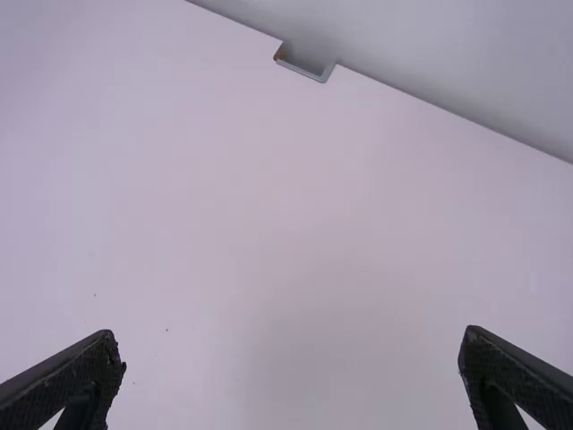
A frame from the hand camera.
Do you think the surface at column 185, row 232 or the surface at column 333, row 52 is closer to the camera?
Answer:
the surface at column 185, row 232
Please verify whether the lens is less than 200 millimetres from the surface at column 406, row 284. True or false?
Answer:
false
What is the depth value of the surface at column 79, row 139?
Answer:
344 millimetres
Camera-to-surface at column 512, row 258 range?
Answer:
323 millimetres
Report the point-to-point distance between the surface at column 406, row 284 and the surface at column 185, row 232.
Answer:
203 millimetres
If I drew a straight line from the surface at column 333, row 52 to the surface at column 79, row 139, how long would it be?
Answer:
287 millimetres
